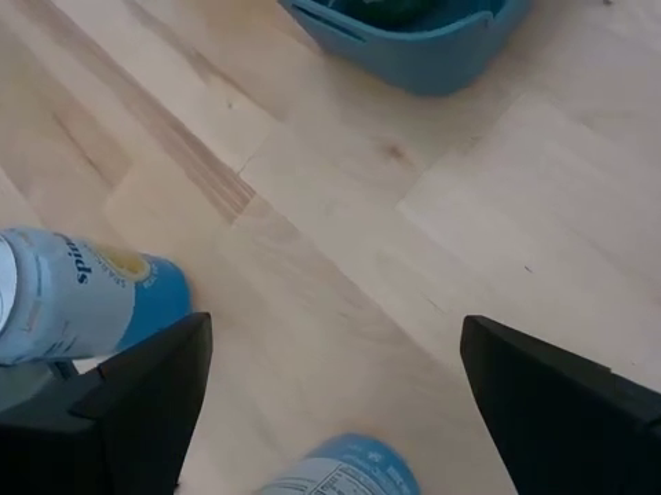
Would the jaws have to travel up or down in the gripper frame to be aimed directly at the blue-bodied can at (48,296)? Down.
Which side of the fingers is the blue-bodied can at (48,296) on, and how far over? Left: 0.120 m.
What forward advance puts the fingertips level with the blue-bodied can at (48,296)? Approx. 0.079 m.
